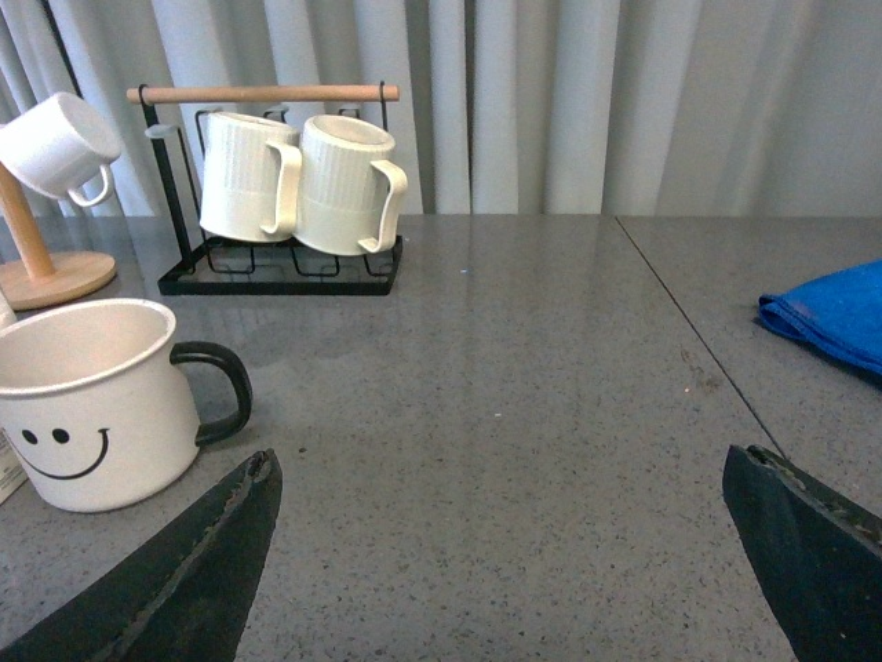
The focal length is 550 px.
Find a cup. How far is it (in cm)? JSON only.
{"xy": [99, 419], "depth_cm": 26.2}
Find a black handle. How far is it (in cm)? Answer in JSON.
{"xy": [197, 350], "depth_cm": 29.4}
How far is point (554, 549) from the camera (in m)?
0.27
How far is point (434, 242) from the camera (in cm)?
65.1
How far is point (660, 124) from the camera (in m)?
0.68
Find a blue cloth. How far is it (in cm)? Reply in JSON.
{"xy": [831, 313], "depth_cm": 42.2}
